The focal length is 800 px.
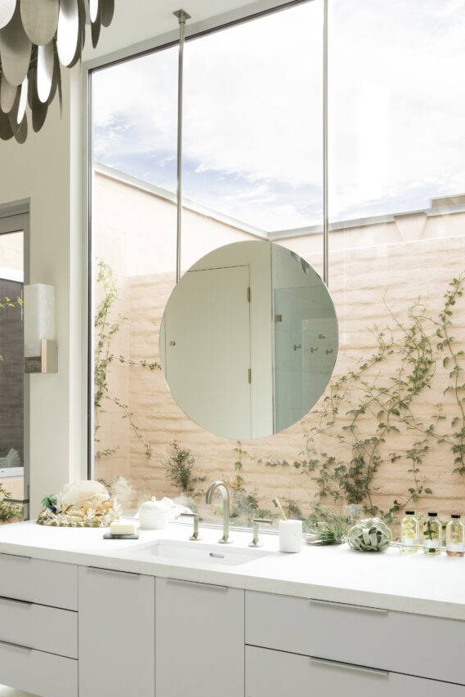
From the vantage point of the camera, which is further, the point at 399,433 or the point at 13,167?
the point at 13,167

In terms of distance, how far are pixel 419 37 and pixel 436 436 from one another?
56.0 inches

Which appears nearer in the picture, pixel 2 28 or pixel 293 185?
pixel 2 28

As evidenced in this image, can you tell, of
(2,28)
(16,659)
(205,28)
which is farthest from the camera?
(205,28)

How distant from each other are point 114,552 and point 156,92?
208cm

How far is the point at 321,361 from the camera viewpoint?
310cm

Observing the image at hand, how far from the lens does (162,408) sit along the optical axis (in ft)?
11.4

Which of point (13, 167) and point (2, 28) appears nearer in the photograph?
point (2, 28)

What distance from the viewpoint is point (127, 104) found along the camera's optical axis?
3761 millimetres

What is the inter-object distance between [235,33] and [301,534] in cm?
209

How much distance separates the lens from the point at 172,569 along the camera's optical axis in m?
2.53

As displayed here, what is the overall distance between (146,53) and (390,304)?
5.51 ft

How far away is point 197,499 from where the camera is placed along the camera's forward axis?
11.0 ft

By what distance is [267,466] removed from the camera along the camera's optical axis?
3.20m

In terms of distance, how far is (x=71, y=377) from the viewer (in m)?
3.65

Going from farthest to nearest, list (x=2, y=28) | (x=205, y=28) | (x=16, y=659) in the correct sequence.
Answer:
(x=205, y=28) → (x=16, y=659) → (x=2, y=28)

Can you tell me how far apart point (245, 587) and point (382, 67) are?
6.37 ft

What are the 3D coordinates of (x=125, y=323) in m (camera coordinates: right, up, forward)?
(-0.49, 0.11, 3.62)

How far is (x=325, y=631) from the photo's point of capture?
226 cm

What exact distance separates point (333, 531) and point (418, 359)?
701mm

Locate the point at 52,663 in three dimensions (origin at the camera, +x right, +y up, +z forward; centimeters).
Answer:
(-66, -115, 281)

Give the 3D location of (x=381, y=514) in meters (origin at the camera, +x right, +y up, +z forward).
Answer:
(0.54, -0.61, 2.95)

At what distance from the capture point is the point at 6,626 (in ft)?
9.65
